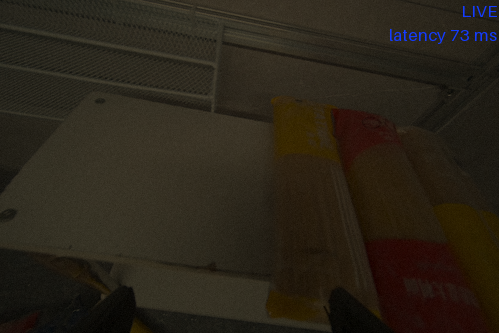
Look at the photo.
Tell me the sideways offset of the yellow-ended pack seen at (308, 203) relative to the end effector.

7.0 cm to the right.

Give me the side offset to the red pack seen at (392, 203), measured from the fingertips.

From here, 15.5 cm to the right.

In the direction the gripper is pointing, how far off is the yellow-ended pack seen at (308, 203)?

I'd say 9.0 cm.

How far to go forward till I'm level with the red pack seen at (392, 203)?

The red pack seen at (392, 203): 9.9 cm.

